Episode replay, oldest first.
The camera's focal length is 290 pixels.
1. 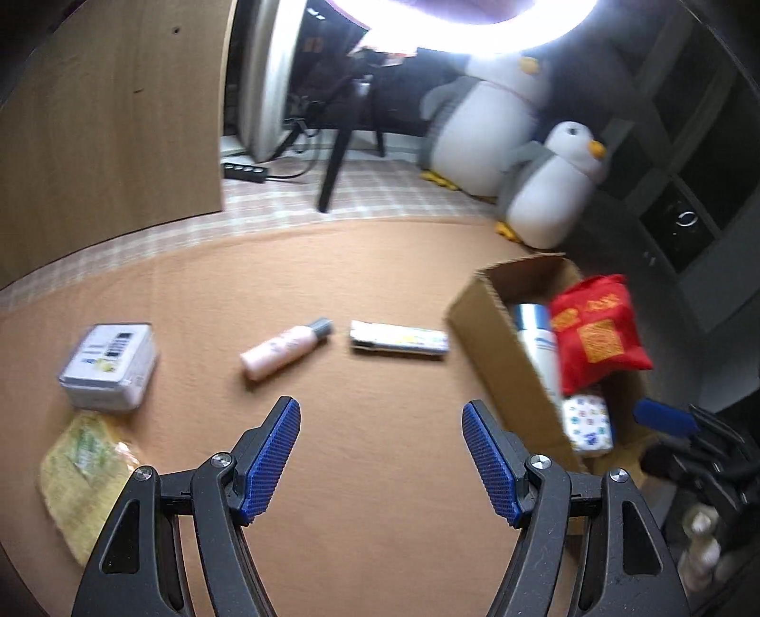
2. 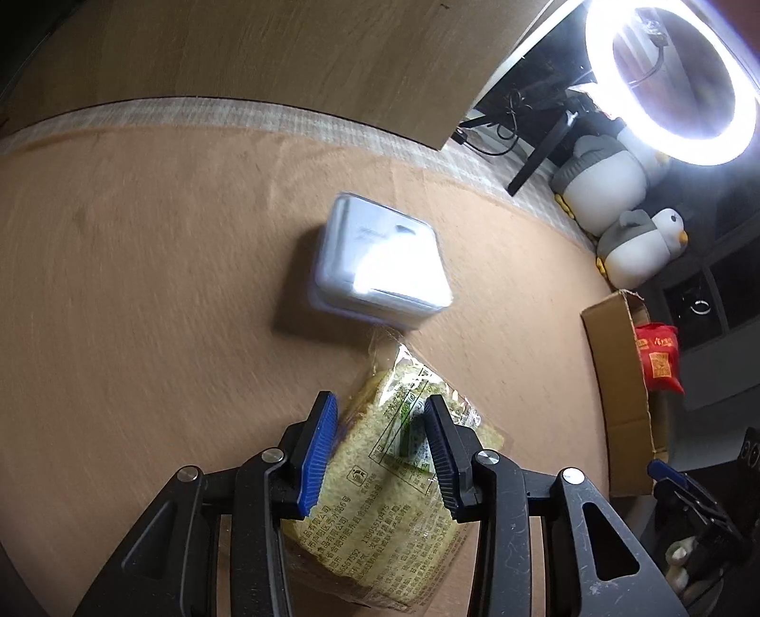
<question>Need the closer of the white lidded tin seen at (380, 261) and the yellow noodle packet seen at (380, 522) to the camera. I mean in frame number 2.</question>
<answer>the yellow noodle packet</answer>
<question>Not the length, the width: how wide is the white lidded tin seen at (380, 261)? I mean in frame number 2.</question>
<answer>7.5 cm</answer>
